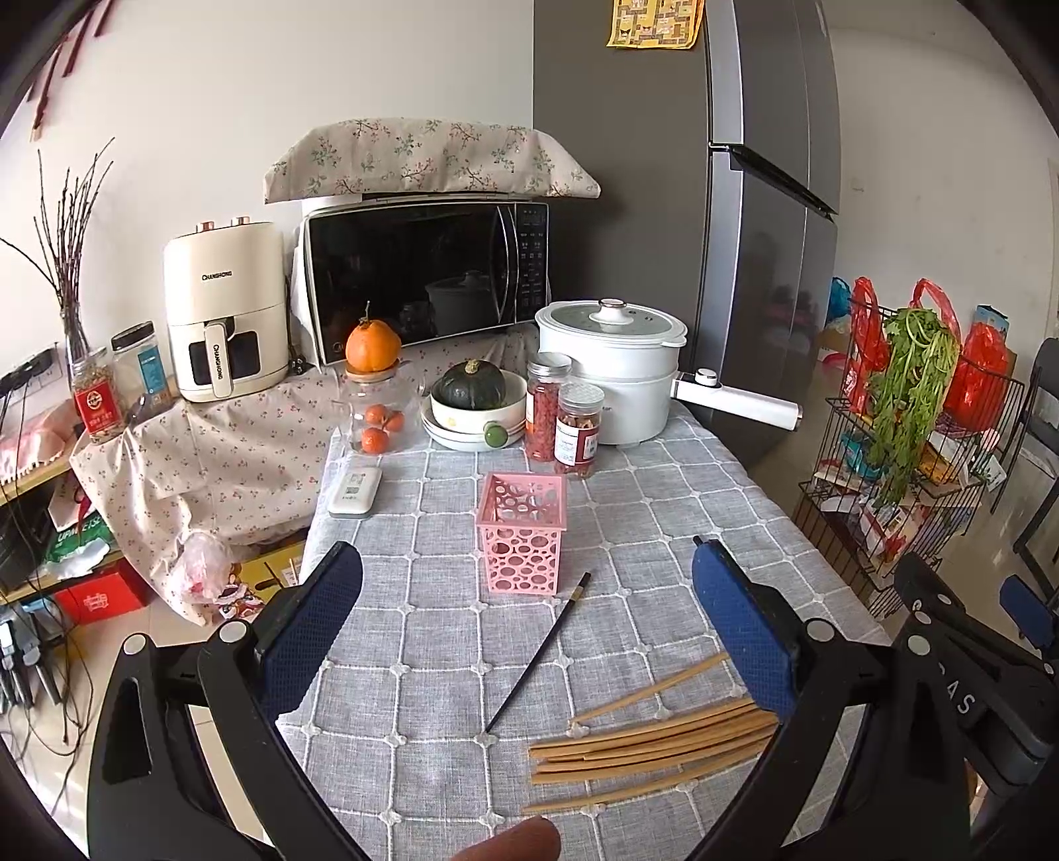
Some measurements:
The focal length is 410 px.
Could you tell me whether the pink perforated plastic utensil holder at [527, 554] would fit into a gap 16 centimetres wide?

yep

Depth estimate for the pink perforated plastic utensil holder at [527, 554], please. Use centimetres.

The distance from the camera to the pink perforated plastic utensil holder at [527, 554] is 35.5 centimetres.

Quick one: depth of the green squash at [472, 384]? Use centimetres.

The green squash at [472, 384] has a depth from the camera of 59.0 centimetres.

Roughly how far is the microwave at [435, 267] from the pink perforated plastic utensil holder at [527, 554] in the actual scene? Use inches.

From the microwave at [435, 267] to the pink perforated plastic utensil holder at [527, 554] it is 20.1 inches.

